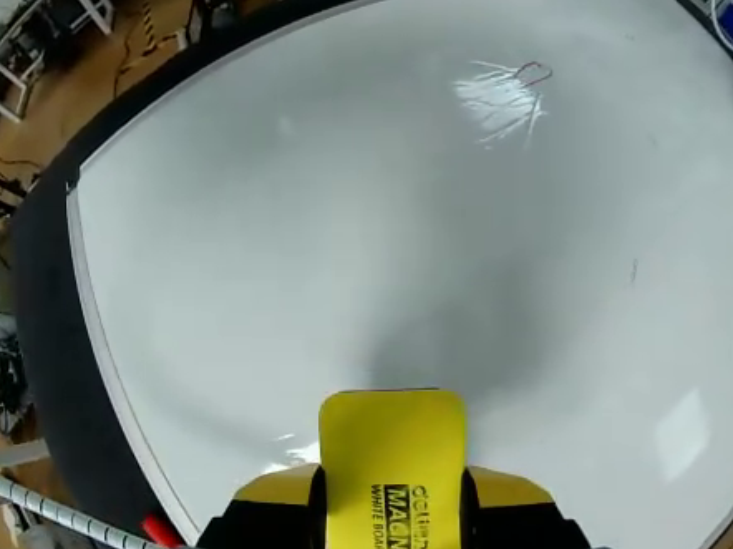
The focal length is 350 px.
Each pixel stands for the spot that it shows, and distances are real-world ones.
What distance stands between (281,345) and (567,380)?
0.16m

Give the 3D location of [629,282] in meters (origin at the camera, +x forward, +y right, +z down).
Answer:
(0.176, 0.165, 0.000)

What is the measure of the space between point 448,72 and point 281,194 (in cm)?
14.8

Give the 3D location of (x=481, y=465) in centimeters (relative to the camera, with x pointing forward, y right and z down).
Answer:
(16.0, 6.1, 10.2)

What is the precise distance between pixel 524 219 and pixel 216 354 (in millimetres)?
196

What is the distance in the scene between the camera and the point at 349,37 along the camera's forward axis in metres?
0.23

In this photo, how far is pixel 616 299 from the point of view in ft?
0.57

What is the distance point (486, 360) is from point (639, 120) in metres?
0.24

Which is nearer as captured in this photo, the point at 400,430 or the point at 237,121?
the point at 400,430

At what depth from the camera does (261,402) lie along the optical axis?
17.8 centimetres

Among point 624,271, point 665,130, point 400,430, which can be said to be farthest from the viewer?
point 665,130

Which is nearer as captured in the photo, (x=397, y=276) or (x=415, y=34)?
(x=397, y=276)

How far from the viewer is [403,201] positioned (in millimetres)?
197

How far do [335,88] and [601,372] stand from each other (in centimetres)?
25.2

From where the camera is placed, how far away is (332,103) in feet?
0.72

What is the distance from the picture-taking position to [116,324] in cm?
19.7

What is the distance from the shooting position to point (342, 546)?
85 mm

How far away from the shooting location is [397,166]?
0.666 feet

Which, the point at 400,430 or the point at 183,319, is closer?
the point at 400,430

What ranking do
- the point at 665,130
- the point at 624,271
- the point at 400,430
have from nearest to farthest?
the point at 400,430, the point at 624,271, the point at 665,130

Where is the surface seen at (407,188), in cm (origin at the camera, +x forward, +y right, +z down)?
(19.9, 2.3, -5.1)

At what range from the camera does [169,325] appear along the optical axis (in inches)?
7.59

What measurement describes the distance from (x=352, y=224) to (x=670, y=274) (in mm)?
219
